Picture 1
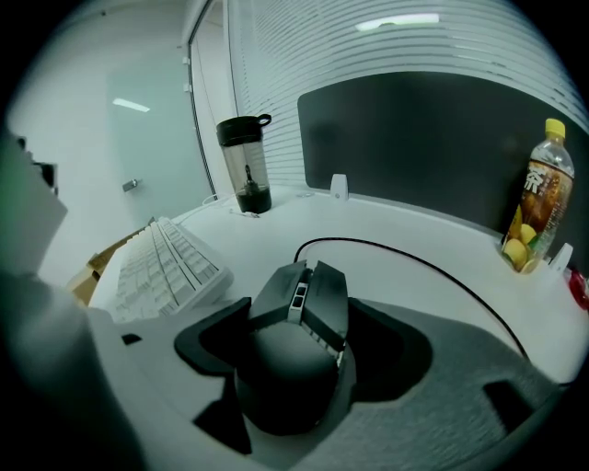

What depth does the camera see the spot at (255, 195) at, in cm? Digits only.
28.4

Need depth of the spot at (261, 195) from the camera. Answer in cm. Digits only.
29.0

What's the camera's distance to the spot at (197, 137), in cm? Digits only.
104.7

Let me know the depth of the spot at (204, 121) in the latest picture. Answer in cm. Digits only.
103.1

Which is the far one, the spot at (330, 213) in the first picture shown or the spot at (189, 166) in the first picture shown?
spot at (189, 166) in the first picture shown

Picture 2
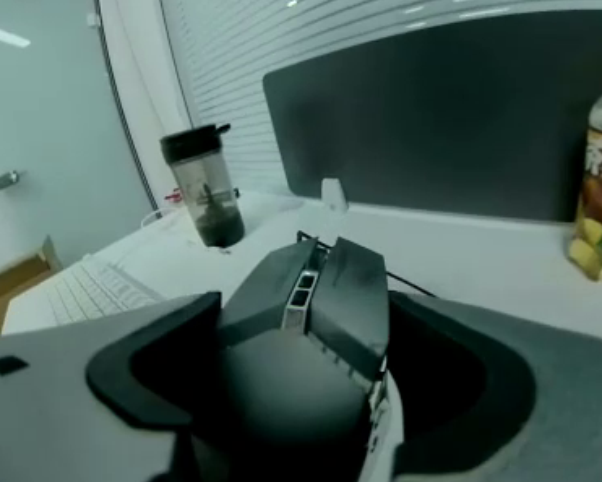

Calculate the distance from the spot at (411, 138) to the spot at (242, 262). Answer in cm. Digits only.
29.2

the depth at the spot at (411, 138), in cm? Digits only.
28.4

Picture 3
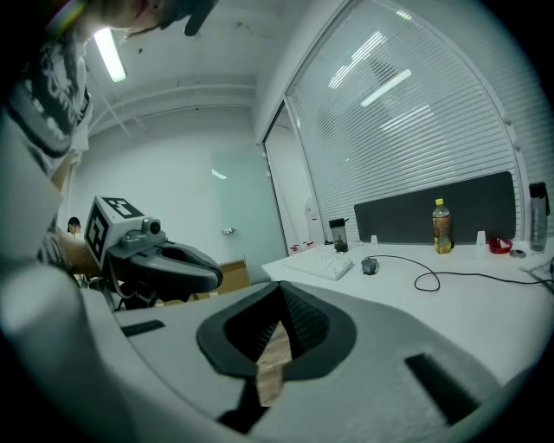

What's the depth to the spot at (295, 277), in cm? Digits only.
54.8

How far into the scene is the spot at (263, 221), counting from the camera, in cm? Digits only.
198.6

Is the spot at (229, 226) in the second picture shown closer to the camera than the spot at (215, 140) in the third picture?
yes

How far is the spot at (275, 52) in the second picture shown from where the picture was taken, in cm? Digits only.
35.6

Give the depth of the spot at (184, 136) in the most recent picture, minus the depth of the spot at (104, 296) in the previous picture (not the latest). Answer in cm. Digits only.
150.4

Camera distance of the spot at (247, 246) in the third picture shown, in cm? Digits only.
190.6

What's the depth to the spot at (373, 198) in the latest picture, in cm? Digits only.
66.4

